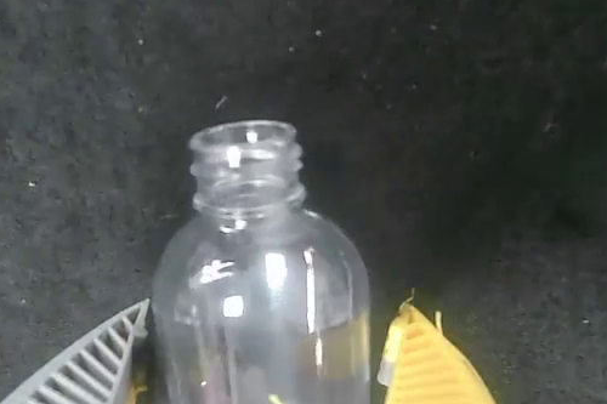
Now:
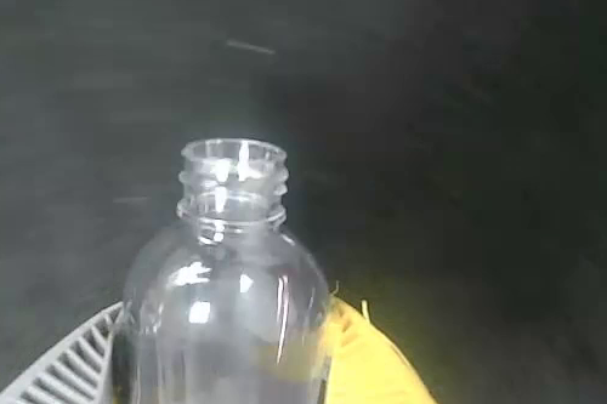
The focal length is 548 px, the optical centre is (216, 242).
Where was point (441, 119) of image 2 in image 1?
[322, 0]
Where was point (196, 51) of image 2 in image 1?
[36, 7]
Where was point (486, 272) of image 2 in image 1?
[427, 157]
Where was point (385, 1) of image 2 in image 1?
out of view
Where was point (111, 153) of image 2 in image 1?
out of view
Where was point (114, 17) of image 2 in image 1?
out of view
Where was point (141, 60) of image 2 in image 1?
out of view
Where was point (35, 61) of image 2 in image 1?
out of view
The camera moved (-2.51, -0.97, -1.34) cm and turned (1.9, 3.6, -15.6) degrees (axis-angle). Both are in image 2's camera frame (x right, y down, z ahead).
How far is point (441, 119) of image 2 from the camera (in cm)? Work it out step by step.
Same point in image 1: (322, 0)
Lens distortion: small
Without the rotation = (322, 0) rotated by (-1.9, -3.6, 15.6) degrees = (343, 56)
Shift in x = 343 - 441 = -98 px
Pixels from centre = 343 - 216 = 127 px
Depth = (focal length * move right - pixels from centre * move ahead) / shift = (548 * (-2.51) - 127 * (-1.34)) / (-98) = (-1375.48 - (-170.18)) / (-98) = -1205.3 / (-98) = 12.3 cm
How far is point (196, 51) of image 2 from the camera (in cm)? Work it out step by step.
Same point in image 1: (36, 7)
Lens distortion: small
Without the rotation = (36, 7) rotated by (-1.9, -3.6, 15.6) degrees = (69, -20)
Shift in x = 69 - 196 = -127 px
Pixels from centre = 69 - 216 = -147 px
Depth = (focal length * move right - pixels from centre * move ahead) / shift = (548 * (-2.51) - (-147) * (-1.34)) / (-127) = (-1375.48 - 196.98) / (-127) = -1572.46 / (-127) = 12.4 cm
